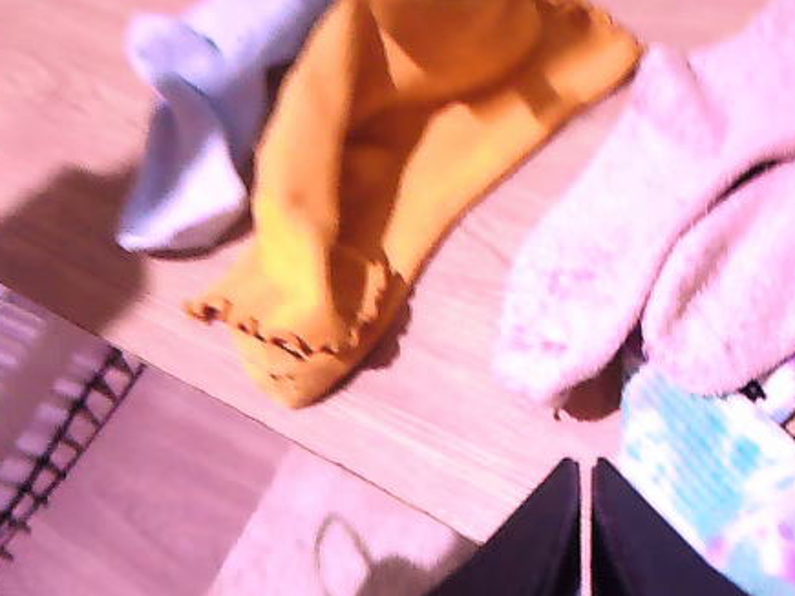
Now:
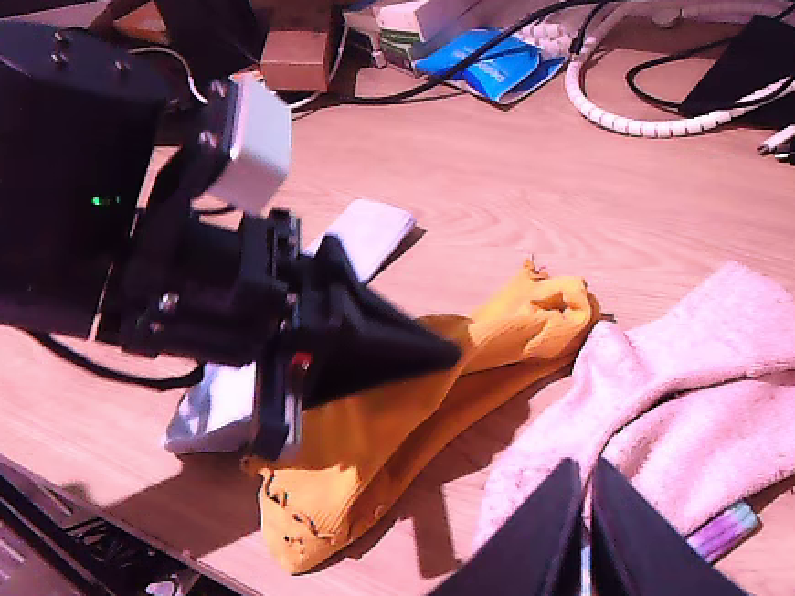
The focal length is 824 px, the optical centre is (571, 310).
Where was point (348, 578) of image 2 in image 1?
[364, 407]
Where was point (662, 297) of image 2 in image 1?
[739, 4]
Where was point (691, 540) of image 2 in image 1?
[788, 366]
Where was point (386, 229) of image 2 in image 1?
out of view
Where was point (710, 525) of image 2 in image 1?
out of view
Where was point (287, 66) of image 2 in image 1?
out of view
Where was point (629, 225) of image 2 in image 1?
out of view
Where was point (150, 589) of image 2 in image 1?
hidden
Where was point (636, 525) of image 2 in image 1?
on the gripper
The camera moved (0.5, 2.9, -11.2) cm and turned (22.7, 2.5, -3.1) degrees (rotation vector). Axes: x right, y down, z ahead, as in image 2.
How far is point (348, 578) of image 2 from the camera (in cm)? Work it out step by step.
Same point in image 1: (364, 407)
Lens distortion: small
Without the rotation = (364, 407) rotated by (-22.7, -2.5, 3.1) degrees = (278, 763)
Parallax in y = 763 − 578 = 185 px
Pixels from centre = 763 − 310 = 453 px
Depth = (focal length × move down − pixels from centre × move ahead) ÷ parallax = (824 × 2.9 − 453 × (-11.2)) ÷ 185 = (2389.6 − (-5073.6)) ÷ 185 = 7463.2 ÷ 185 = 40.3 cm
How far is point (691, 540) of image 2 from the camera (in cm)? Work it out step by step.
Same point in image 1: (788, 366)
Lens distortion: small
Without the rotation = (788, 366) rotated by (-22.7, -2.5, 3.1) degrees = (759, 732)
Parallax in y = 732 − 540 = 192 px
Pixels from centre = 732 − 310 = 422 px
Depth = (focal length × move down − pixels from centre × move ahead) ÷ parallax = (824 × 2.9 − 422 × (-11.2)) ÷ 192 = (2389.6 − (-4726.4)) ÷ 192 = 7116 ÷ 192 = 37.1 cm
